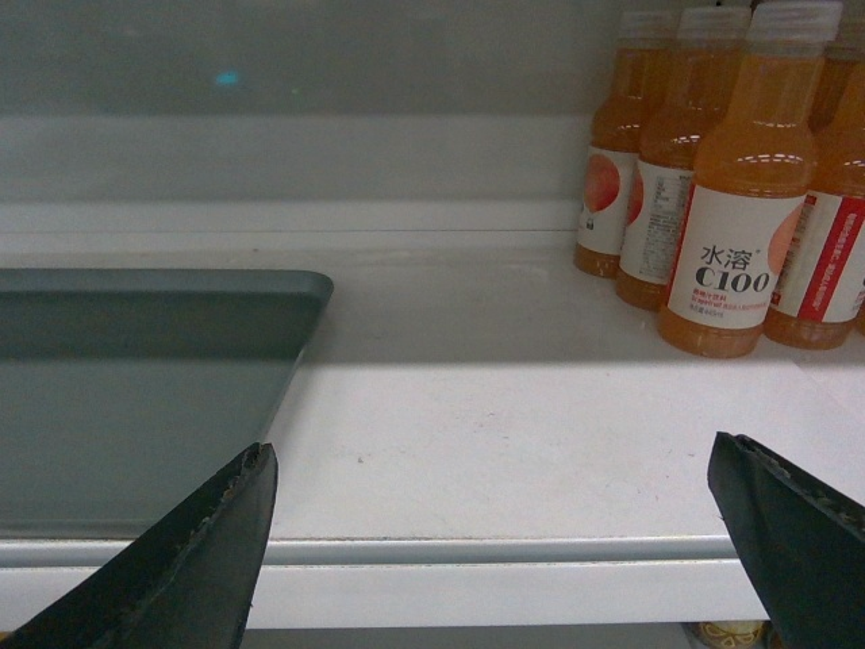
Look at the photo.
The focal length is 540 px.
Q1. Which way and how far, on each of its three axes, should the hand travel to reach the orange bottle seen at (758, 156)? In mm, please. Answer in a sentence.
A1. It needs 166 millimetres to the right, 6 millimetres up and 239 millimetres forward.

